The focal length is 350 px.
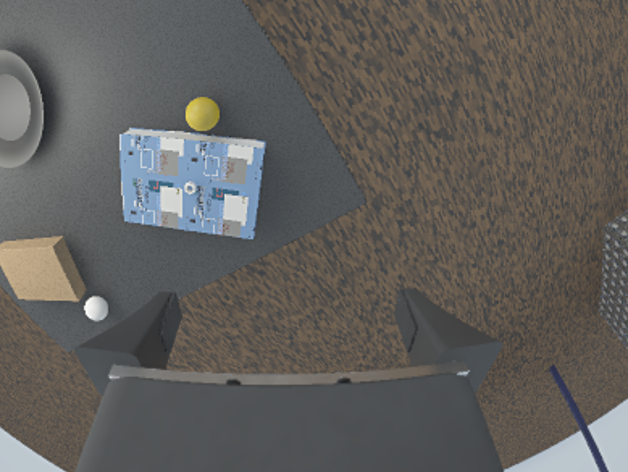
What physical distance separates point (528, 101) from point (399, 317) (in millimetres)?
1316

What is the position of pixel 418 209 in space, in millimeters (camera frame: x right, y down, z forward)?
(396, -98, 1280)

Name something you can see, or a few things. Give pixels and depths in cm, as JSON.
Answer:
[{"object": "ball", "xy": [202, 113], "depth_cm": 35.3}, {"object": "plate", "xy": [4, 109], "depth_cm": 34.3}, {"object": "book", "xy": [196, 162], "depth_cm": 38.8}, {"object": "box", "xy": [41, 269], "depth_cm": 45.4}]

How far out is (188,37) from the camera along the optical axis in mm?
340

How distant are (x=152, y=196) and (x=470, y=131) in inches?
43.42

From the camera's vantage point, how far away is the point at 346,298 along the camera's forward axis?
4.855 ft

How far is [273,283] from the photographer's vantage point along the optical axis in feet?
4.658

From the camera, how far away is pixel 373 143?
114.2 cm

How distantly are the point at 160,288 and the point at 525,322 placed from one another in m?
1.874

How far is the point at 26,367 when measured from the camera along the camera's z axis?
5.798ft

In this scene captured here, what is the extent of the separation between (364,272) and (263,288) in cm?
41.6

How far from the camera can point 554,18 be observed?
0.909m

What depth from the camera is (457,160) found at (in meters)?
1.188

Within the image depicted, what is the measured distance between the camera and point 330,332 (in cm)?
158.2

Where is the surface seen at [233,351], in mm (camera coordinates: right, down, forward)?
(-388, 571, 1629)
